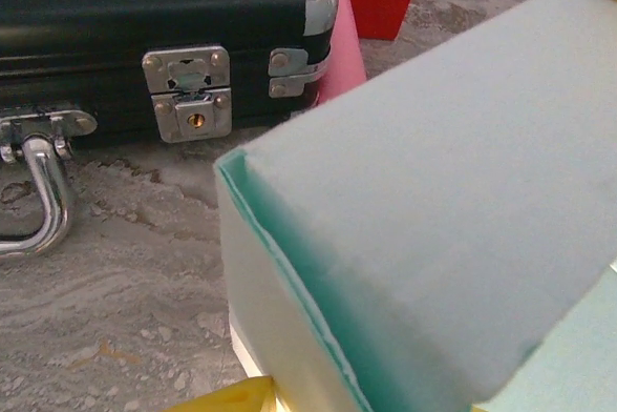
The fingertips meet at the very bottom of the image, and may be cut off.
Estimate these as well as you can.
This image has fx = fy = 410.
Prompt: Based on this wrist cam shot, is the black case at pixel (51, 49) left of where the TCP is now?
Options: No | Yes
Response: Yes

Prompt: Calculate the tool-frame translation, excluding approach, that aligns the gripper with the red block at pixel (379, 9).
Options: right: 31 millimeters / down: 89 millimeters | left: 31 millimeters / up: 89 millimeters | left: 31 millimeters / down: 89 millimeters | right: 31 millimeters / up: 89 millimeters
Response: right: 31 millimeters / up: 89 millimeters

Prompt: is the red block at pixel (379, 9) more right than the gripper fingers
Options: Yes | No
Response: Yes

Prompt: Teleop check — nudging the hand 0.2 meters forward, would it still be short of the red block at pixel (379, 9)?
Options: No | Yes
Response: No

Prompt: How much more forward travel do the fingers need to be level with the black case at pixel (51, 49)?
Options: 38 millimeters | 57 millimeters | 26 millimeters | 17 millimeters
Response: 57 millimeters

